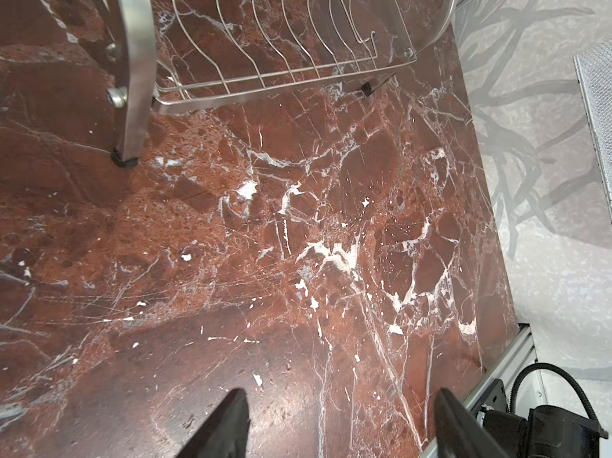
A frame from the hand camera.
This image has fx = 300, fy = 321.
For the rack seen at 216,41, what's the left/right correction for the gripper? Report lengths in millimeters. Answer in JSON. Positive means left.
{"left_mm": 117}
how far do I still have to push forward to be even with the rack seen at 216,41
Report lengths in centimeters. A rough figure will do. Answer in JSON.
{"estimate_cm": 27}
